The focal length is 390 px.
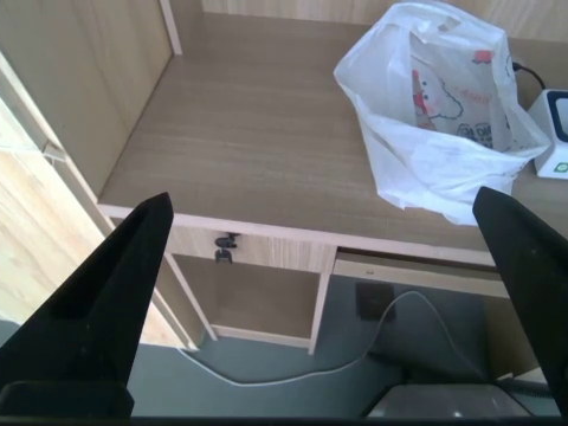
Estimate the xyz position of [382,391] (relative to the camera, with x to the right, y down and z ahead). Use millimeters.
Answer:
(254, 460, 1010)

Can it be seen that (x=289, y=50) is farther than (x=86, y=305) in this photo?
Yes

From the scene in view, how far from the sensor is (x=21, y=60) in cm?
35.3

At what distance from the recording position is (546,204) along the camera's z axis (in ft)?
1.676

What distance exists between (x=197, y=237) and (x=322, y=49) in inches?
15.77

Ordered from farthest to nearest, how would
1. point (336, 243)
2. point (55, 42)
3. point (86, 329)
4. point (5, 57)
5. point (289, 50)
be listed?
1. point (289, 50)
2. point (336, 243)
3. point (55, 42)
4. point (5, 57)
5. point (86, 329)

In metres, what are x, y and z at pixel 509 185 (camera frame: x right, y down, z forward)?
(0.263, -0.032, 0.461)

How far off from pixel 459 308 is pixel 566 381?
1.160 m

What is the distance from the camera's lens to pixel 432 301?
1.149 m

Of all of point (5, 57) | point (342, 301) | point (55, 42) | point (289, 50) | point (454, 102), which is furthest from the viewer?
point (342, 301)

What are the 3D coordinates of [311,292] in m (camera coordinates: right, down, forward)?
(0.072, 0.211, 1.040)

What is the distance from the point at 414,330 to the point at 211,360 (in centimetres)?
56.7

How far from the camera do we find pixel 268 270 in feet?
3.517

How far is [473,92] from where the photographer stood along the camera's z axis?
0.603 metres

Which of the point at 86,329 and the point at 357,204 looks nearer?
the point at 86,329

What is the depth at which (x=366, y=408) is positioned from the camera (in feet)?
3.254

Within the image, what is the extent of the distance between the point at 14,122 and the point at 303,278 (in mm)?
802

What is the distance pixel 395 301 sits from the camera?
1145mm

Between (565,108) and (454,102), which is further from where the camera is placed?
(454,102)

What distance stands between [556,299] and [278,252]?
18.74 inches

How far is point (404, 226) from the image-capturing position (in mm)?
484

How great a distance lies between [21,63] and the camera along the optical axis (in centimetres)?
35.3

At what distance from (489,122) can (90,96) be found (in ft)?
1.766
